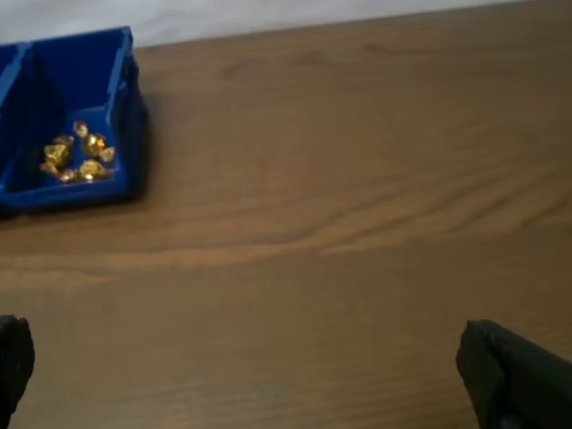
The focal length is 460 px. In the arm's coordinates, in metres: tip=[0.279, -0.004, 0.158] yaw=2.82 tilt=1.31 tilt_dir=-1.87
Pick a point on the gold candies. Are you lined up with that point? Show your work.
Gold candies: at (89, 148)
Where the gripper would land, going straight down: below the picture
Error right in the picture ≈ -0.167 m
Error up in the picture ≈ 0.266 m
Picture right, in the arm's axes = (cos(yaw), sin(yaw)) = (cos(2.82), sin(2.82)) = (-0.949, 0.316)
Picture up, in the arm's axes = (-sin(yaw), cos(yaw)) = (-0.316, -0.949)
Move = error right * picture right + error up * picture up = -0.167 * (-0.949, 0.316) + 0.266 * (-0.316, -0.949) = (0.074, -0.305) m
Goal = tip + move = (0.279, -0.004) + (0.074, -0.305) = (0.353, -0.309) m
Distance to move = sqrt(0.074^2 + (-0.305)^2) = 0.314 m
Lined up (within 0.02 m)? 0.314 >= 0.02, so no
